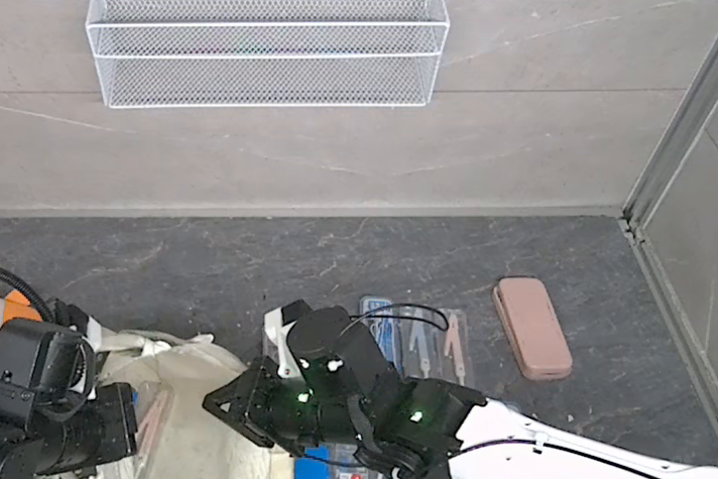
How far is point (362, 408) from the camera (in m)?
0.594
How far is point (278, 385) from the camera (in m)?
0.690
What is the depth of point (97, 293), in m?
1.132
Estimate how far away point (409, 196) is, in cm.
124.4
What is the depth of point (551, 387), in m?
1.026
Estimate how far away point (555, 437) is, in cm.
53.2
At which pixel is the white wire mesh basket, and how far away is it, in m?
(318, 28), 0.925 m
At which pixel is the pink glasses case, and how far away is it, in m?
(542, 347), 1.044 m
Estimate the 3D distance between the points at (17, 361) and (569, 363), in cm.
78.4
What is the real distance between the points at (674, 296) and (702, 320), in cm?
8.1
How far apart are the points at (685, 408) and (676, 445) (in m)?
0.063
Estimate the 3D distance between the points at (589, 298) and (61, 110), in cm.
85.4
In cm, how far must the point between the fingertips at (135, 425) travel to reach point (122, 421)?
11.0
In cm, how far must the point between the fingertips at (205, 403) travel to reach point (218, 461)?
15.4
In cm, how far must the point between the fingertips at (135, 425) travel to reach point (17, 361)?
23.0
